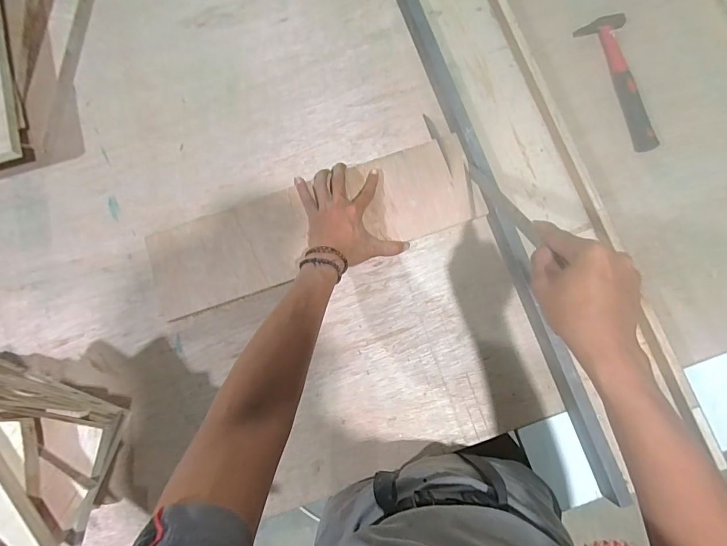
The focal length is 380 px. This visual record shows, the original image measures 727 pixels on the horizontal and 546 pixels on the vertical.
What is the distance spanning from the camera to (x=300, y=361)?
15.76 inches

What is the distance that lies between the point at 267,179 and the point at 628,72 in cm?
62.8

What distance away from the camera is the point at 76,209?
62.5cm

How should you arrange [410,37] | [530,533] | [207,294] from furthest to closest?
[410,37], [207,294], [530,533]

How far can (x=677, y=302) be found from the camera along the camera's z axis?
586 mm

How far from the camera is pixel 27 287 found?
2.011ft

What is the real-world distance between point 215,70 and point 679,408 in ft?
2.899

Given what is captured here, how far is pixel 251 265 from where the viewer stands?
584 mm

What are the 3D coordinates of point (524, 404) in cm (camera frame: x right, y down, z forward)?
(23.4, 19.2, 55.6)

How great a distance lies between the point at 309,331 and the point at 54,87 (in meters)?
0.622

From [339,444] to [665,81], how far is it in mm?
805

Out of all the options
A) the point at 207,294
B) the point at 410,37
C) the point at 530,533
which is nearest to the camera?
the point at 530,533

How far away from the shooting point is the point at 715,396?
55.9cm

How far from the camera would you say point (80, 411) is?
47.8 centimetres

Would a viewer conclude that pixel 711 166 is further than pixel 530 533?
Yes

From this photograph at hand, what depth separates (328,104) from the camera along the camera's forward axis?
25.39 inches

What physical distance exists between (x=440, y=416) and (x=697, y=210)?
52.4cm

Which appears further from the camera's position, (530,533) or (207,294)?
(207,294)

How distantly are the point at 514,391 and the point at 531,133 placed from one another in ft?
1.333

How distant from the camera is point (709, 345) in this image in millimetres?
570

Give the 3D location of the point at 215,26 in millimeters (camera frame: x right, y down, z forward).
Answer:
(-264, -439, 681)

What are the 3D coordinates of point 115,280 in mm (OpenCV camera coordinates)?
(-391, 11, 601)

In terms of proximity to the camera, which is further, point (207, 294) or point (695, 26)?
point (695, 26)
